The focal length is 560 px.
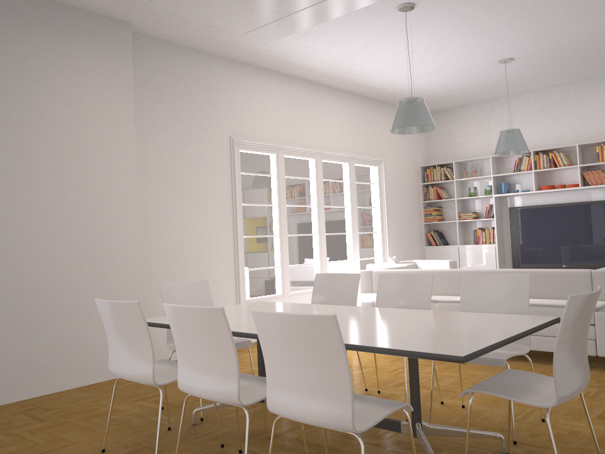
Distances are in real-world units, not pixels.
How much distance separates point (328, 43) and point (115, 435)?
4.73m

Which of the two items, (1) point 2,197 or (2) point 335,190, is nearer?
(1) point 2,197

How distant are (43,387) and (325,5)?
13.6 feet

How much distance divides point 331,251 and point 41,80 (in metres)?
4.61

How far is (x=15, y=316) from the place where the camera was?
15.3 ft

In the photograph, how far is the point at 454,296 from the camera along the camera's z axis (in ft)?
18.5

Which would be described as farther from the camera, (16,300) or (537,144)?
(537,144)

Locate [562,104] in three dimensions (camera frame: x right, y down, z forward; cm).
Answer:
(414, -195, 888)

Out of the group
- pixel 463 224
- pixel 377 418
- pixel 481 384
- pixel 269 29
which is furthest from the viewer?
pixel 463 224

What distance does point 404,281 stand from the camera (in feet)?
14.1

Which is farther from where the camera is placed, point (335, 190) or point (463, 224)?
point (463, 224)

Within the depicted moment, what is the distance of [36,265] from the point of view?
480 cm

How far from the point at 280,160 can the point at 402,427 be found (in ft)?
15.8

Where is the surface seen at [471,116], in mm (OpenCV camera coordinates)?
(3003, -1964, 9885)

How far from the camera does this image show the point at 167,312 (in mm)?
2866

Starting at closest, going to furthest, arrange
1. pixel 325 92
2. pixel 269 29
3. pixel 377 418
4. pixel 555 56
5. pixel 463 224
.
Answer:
pixel 377 418
pixel 269 29
pixel 555 56
pixel 325 92
pixel 463 224

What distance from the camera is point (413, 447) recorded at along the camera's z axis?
8.12 ft

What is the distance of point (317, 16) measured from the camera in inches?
206

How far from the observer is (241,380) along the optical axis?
304 centimetres

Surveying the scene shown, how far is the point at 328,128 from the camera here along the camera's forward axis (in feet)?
27.0

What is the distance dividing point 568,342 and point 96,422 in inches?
124

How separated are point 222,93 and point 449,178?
4.81 metres

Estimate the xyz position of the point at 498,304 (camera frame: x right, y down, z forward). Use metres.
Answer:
(1.31, 0.52, 3.76)
